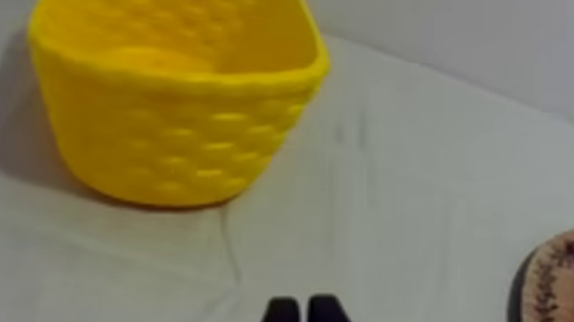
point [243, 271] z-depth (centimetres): 39.4
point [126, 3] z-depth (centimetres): 53.1
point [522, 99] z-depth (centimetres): 75.1
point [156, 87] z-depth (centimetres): 33.9
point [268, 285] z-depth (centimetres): 38.8
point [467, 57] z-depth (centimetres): 73.4
